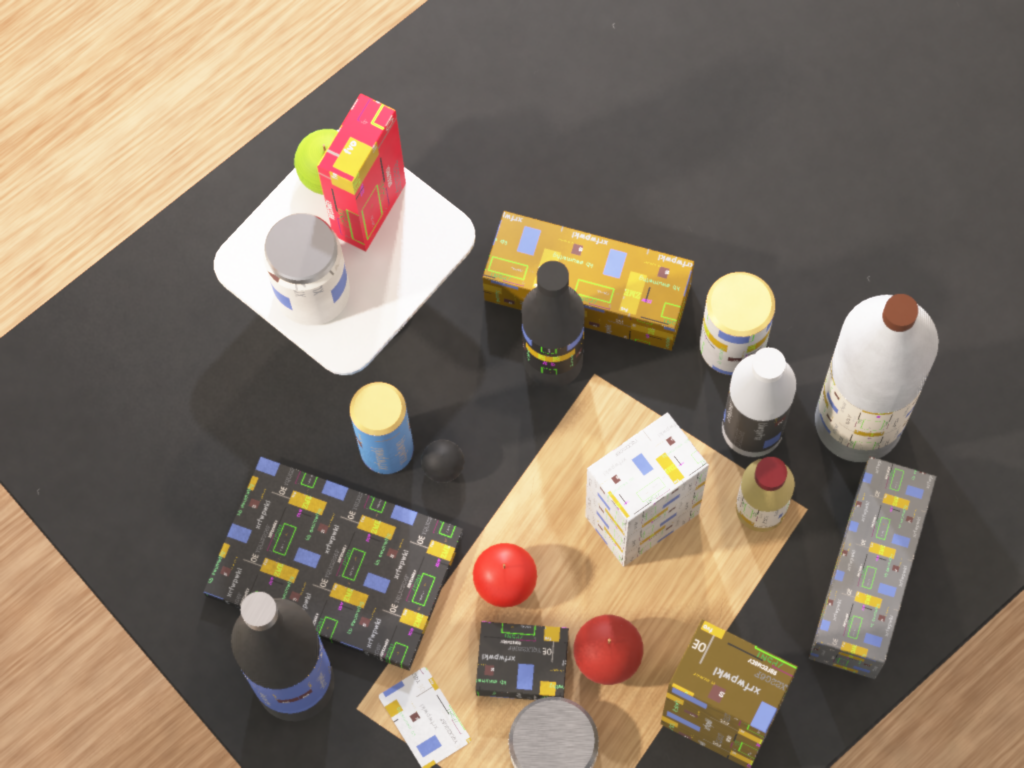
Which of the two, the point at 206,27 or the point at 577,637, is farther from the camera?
the point at 206,27

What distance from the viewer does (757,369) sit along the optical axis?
7.228ft

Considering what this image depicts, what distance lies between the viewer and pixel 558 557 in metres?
2.348

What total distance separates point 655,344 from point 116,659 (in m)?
1.036

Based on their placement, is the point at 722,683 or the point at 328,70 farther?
the point at 328,70

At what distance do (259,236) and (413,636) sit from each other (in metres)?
0.419

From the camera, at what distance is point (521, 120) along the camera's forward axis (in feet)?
8.209

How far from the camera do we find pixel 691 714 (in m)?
2.183

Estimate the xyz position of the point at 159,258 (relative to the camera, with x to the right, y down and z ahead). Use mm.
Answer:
(-362, -129, 2459)

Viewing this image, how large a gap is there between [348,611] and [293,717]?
0.115 metres

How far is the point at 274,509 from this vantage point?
2351 mm

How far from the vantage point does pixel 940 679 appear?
3.078m

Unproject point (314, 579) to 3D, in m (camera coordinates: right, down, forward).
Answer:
(-0.192, 0.190, 2.327)

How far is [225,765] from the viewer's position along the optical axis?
305.9 centimetres

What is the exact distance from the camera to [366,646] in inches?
90.73

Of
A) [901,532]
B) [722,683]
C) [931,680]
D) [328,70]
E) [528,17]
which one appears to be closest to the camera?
[722,683]

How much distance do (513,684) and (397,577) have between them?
0.513 feet
